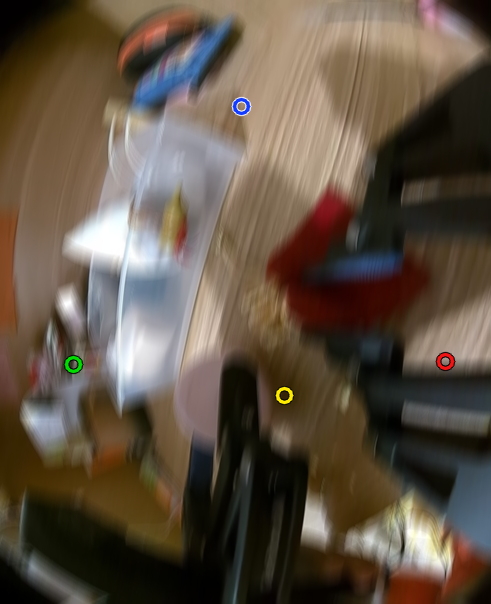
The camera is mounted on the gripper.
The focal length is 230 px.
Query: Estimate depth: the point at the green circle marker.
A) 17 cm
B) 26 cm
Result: B)
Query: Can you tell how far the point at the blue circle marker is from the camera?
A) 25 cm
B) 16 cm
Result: B)
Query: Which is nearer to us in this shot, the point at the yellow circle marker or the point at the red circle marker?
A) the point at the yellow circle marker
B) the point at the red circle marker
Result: B)
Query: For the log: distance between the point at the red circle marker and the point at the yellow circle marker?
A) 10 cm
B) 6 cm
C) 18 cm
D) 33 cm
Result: A)
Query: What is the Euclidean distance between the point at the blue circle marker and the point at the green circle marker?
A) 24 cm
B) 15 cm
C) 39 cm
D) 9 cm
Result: C)
